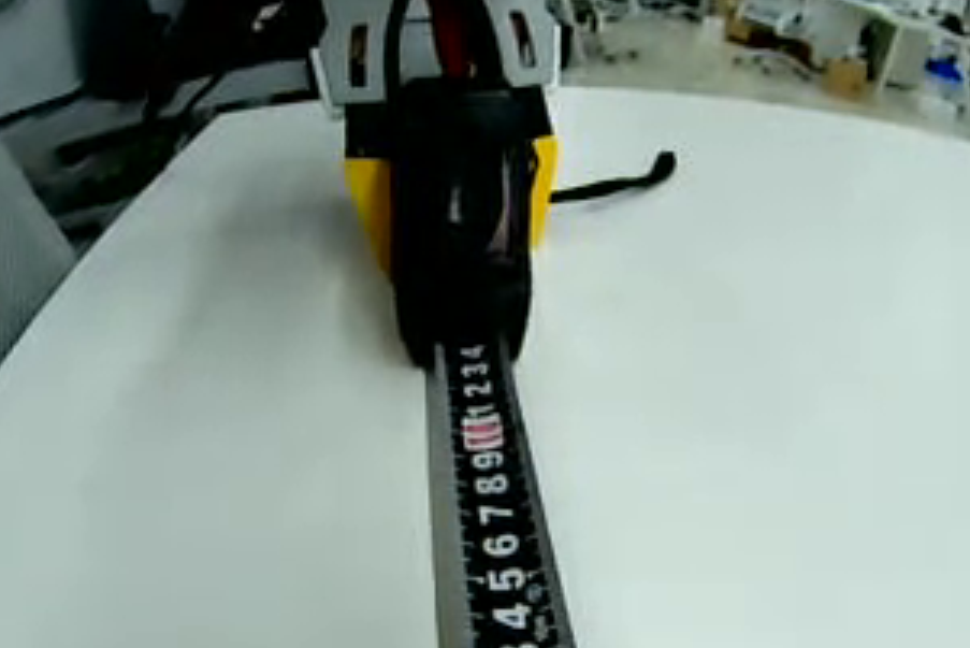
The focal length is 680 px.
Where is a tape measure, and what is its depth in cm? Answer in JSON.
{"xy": [507, 630], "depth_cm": 13.8}
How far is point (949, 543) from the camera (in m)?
0.175
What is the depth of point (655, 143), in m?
0.411
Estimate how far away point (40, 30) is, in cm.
83.6
